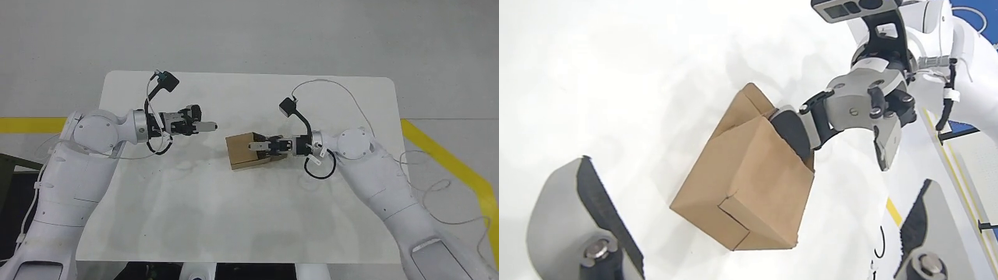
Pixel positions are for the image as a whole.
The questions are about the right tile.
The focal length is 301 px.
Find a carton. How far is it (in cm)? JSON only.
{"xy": [756, 214], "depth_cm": 22.6}
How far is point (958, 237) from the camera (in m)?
0.094
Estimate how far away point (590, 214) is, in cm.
8.0
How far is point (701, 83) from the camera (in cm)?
31.0
